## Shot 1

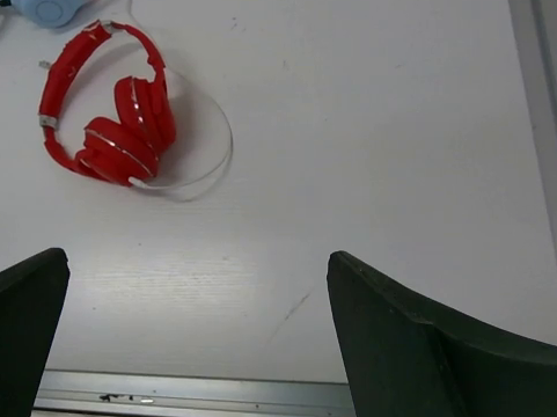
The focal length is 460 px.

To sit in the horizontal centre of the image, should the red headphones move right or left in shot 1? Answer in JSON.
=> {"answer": "right"}
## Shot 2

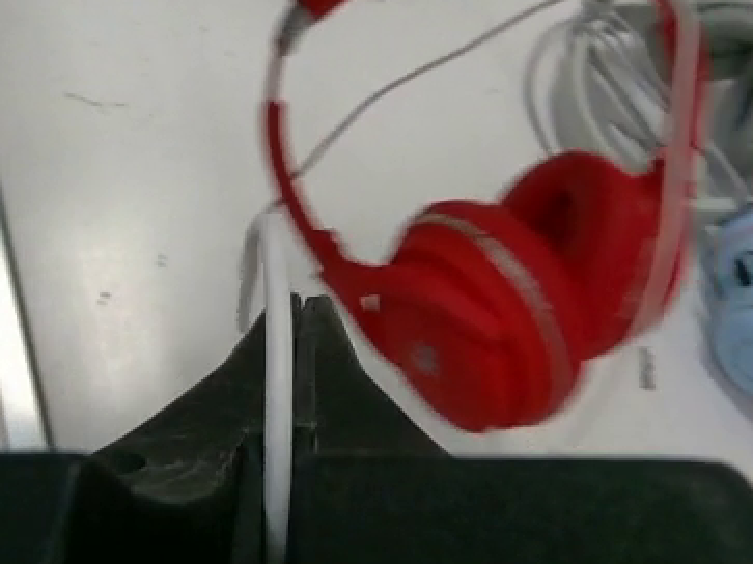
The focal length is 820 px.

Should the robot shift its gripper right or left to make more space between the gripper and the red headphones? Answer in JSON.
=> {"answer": "left"}
